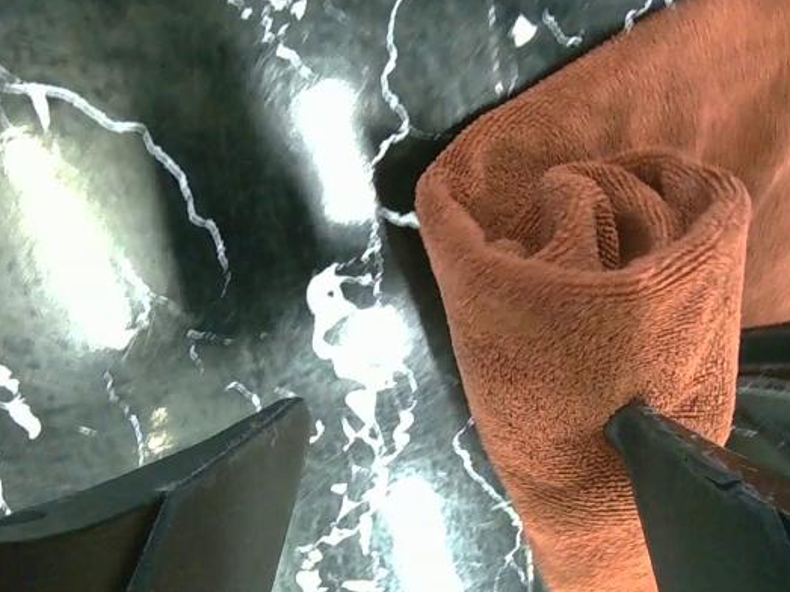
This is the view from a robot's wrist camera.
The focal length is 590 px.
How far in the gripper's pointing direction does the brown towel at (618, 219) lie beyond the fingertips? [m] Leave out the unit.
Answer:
0.030
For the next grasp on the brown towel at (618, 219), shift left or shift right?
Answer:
right
